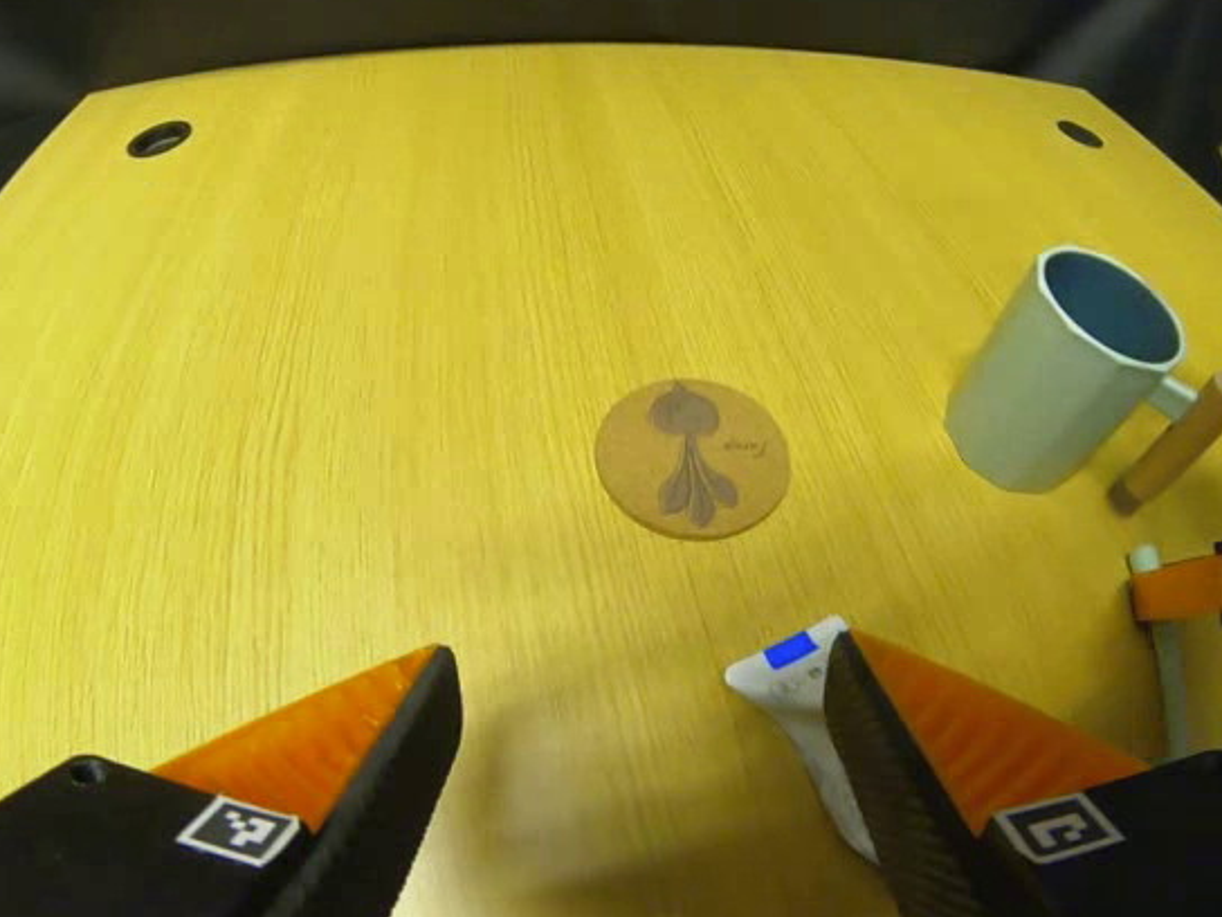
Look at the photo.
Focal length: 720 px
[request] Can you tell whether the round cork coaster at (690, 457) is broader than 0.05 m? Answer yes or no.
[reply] Yes
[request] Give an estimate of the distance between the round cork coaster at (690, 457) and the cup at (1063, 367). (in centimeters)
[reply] About 13.9 cm, straight-line.
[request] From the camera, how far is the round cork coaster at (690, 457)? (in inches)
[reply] Its depth is about 10.3 in.
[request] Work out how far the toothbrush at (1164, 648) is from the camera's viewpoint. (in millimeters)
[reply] Roughly 203 mm.
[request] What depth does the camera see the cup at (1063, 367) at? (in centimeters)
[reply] 21.5 cm or so.
